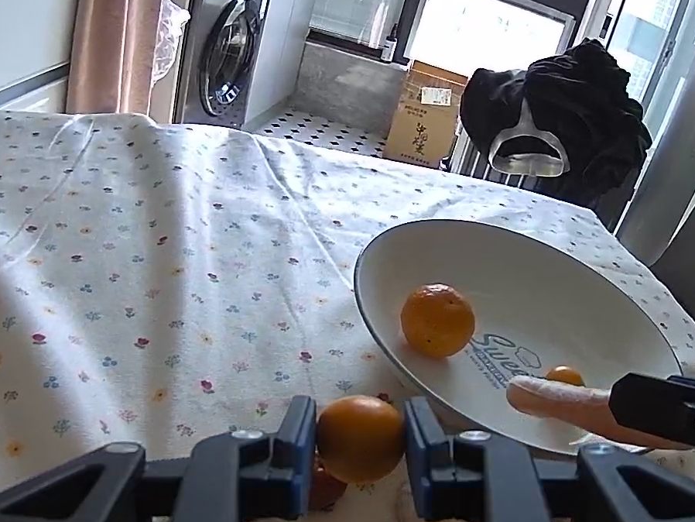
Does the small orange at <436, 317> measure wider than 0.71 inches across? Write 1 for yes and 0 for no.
1
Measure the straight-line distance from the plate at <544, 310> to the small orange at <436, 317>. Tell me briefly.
Close to 4.5 inches.
